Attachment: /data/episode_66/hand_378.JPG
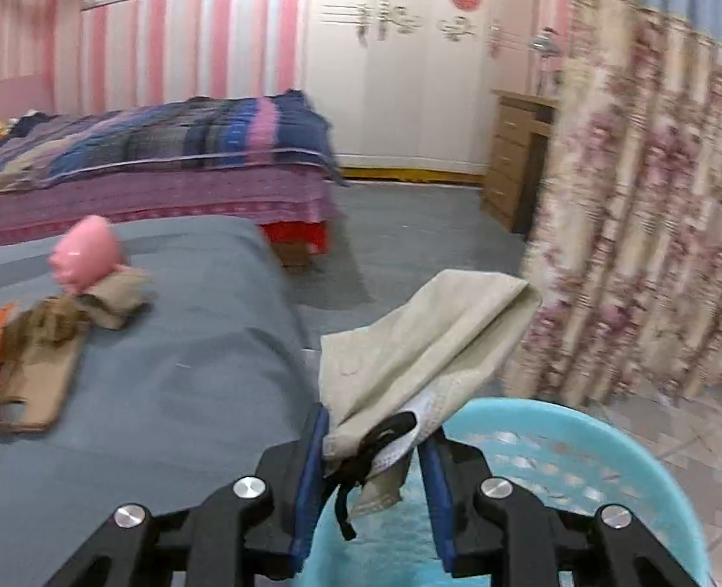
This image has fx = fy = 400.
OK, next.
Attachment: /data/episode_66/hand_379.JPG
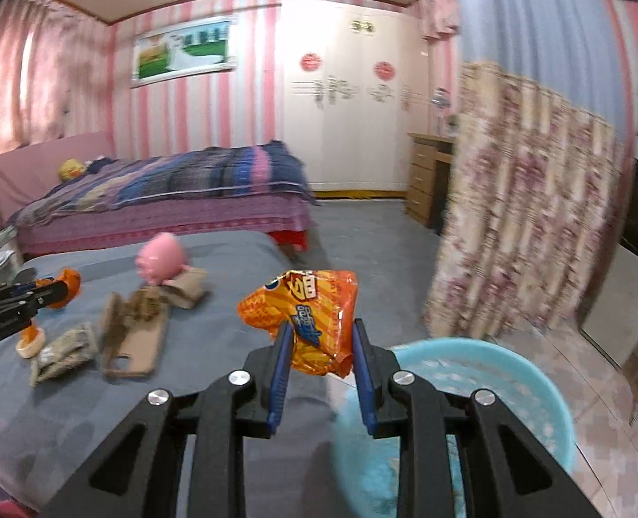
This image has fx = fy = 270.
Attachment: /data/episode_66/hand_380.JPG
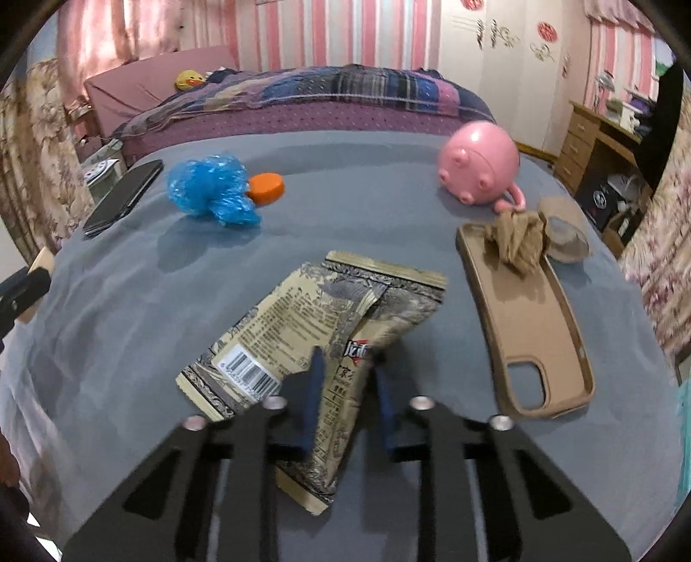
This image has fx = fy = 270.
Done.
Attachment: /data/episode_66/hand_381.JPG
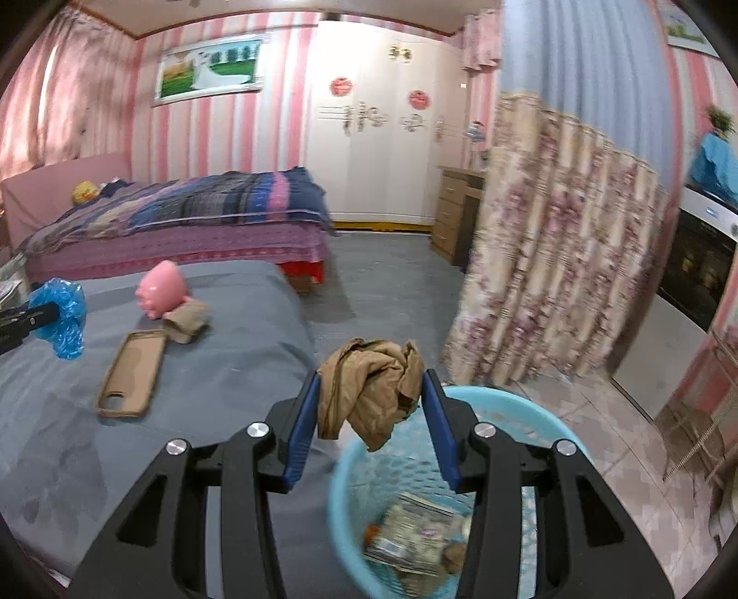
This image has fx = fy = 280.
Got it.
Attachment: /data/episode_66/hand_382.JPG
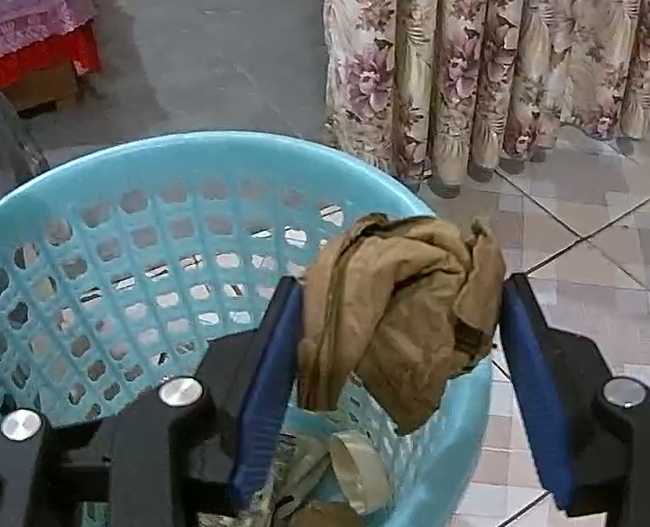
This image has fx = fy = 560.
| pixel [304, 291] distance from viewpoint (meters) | 0.12 |
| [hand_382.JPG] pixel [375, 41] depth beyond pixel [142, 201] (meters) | 0.45 |
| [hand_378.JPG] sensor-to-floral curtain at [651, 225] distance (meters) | 0.65 |
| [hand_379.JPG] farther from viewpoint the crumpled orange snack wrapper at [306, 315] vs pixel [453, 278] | pixel [453, 278] |
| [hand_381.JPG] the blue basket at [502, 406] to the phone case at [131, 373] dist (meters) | 0.44 |
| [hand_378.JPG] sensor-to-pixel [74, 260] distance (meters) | 0.35 |
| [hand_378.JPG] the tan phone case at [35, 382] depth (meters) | 0.25 |
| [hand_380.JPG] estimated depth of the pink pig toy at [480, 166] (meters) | 0.20 |
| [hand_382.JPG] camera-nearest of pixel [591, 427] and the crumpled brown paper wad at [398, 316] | pixel [591, 427] |
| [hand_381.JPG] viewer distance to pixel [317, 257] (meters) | 1.24 |
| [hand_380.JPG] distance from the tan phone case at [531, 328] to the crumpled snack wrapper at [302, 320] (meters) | 0.14 |
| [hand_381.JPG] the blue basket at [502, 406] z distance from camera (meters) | 0.28 |
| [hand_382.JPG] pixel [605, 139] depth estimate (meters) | 1.04 |
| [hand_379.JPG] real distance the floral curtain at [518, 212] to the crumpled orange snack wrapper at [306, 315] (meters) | 0.83 |
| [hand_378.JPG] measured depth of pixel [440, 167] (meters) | 2.72 |
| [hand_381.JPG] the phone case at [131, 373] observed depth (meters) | 0.25 |
